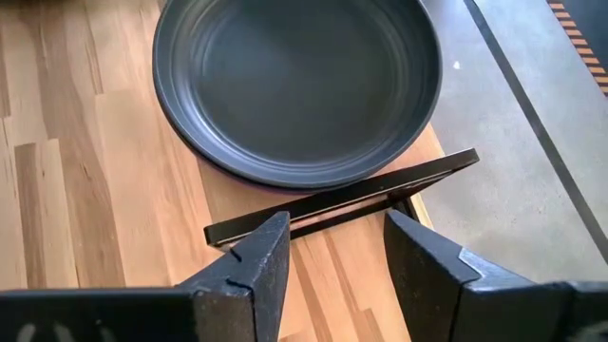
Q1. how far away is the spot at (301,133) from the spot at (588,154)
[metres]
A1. 1.937 m.

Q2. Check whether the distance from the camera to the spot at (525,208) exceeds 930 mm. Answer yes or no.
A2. Yes.

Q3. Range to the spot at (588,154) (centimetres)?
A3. 153.7 cm.

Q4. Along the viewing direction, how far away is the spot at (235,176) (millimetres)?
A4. 186 mm.

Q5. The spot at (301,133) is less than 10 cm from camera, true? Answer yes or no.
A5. No.

